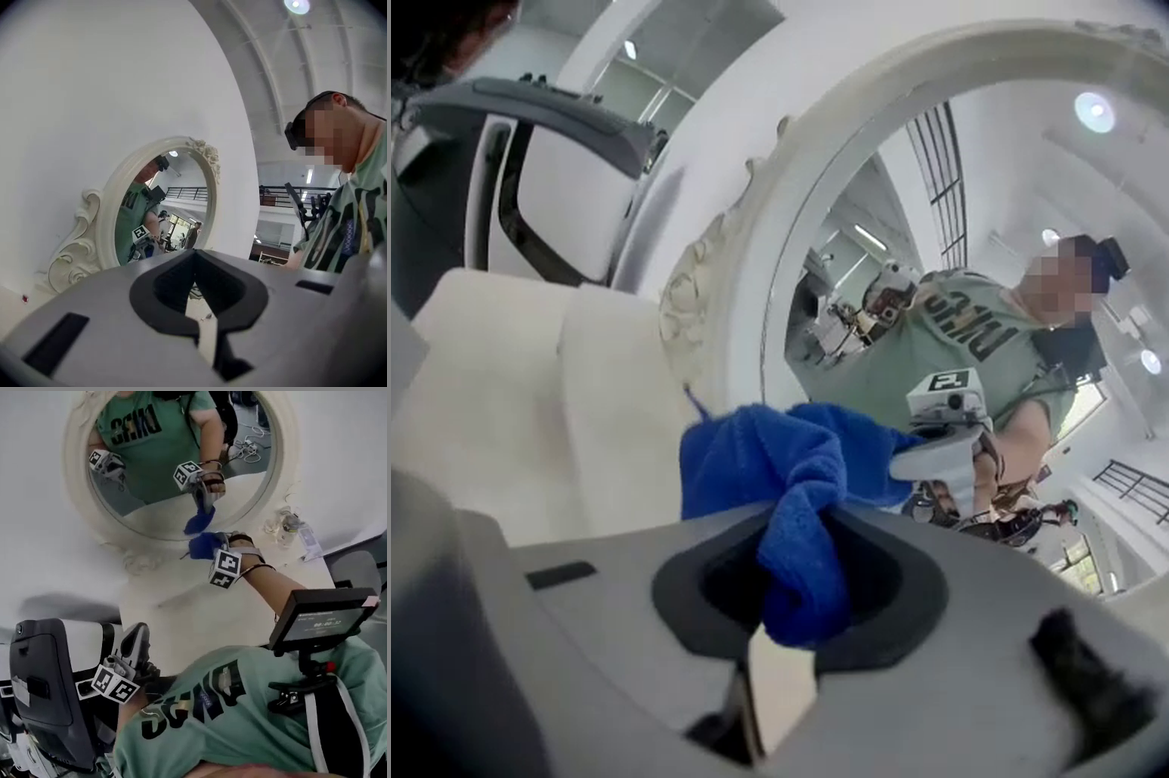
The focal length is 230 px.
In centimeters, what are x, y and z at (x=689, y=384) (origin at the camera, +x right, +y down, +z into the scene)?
(-10.2, -0.4, 25.3)

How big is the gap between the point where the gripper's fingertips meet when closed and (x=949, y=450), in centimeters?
14.0

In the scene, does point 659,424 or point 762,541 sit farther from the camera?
point 659,424

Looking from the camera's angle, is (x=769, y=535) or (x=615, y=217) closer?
(x=769, y=535)

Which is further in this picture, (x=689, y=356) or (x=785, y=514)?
(x=689, y=356)

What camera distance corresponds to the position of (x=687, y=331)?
25.1 centimetres

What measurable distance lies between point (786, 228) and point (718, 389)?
15.1cm

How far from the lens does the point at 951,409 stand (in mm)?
202

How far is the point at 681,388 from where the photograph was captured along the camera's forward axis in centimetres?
27.2

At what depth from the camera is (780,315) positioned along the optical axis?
0.688 ft

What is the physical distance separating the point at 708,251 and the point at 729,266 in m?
0.096

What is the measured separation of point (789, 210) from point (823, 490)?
213 millimetres

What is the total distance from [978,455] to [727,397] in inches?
9.34

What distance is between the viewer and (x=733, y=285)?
179 mm

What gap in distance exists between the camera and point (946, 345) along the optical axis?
0.428m

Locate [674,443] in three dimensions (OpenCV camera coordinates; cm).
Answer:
(-11.6, 6.0, 24.1)

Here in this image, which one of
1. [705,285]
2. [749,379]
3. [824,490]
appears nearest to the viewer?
[824,490]

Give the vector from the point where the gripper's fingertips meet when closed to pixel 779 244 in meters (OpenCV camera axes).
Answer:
(-0.007, -0.178, 0.075)

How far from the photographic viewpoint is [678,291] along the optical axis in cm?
23.6

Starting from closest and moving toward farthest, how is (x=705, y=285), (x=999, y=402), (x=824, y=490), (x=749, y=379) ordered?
(x=824, y=490)
(x=749, y=379)
(x=705, y=285)
(x=999, y=402)

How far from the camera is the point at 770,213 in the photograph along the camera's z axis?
16.4 cm

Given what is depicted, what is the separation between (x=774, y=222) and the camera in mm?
170

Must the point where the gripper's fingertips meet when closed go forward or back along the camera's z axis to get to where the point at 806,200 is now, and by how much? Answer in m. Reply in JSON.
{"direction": "forward", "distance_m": 0.064}

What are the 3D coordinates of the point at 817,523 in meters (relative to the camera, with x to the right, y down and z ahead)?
(0.014, 0.055, 0.085)

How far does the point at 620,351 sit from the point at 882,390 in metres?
0.515

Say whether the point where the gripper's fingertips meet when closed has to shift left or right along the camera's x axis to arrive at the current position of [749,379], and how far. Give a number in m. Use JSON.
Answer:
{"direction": "left", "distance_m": 0.030}

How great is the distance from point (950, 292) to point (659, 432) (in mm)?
657
